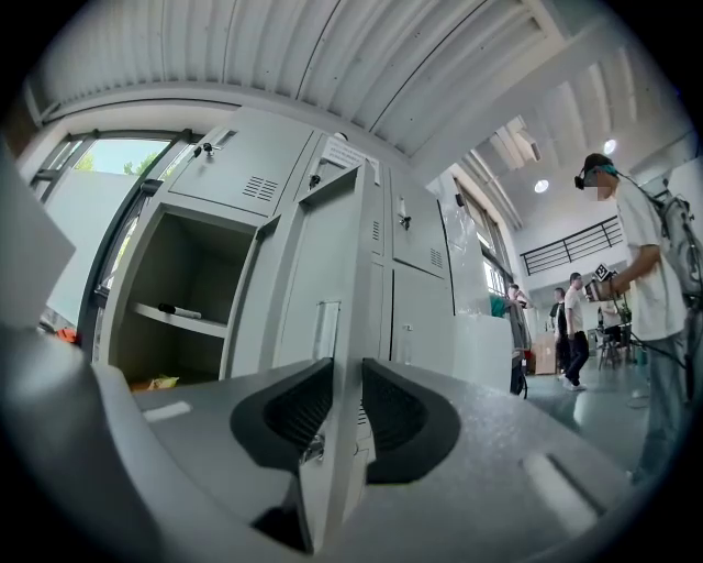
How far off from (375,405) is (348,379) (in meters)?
0.024

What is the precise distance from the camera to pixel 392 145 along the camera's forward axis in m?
1.372

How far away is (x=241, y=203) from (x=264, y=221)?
0.069 m

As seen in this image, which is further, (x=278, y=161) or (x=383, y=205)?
(x=383, y=205)

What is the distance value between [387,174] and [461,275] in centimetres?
52.2

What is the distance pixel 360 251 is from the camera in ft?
0.416

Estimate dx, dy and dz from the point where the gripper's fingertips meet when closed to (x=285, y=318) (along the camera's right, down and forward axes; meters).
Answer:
(-0.060, -0.010, 0.060)

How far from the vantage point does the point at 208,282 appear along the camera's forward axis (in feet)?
1.742

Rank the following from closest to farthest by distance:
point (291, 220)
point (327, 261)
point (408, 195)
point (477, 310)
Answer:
point (327, 261)
point (291, 220)
point (408, 195)
point (477, 310)

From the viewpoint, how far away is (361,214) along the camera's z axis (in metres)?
0.134

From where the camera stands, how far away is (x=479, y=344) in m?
0.488

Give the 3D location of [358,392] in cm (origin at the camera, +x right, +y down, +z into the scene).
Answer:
(0.7, 8.2, 10.5)

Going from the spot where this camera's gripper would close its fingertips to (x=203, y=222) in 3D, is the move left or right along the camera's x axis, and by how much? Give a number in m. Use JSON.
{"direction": "left", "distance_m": 0.312}

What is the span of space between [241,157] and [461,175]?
4735 mm

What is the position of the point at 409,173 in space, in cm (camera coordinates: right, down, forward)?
(60.8, -105.0, 145.7)

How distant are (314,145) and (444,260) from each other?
0.609 metres

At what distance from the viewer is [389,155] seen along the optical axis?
1.330m

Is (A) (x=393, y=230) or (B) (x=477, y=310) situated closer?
(A) (x=393, y=230)

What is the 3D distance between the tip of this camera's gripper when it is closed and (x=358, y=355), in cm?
1.4

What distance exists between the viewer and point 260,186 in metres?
0.333

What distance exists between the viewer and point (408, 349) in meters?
0.391

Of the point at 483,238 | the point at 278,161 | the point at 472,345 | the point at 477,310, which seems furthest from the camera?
the point at 483,238

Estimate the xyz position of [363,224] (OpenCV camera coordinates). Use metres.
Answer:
(0.012, -0.043, 0.132)

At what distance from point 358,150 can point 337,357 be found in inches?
27.11

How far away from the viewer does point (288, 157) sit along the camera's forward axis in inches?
15.29

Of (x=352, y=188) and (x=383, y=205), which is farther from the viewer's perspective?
(x=383, y=205)

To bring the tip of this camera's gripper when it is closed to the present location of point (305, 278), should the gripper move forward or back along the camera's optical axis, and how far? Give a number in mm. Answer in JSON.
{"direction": "forward", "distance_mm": 60}
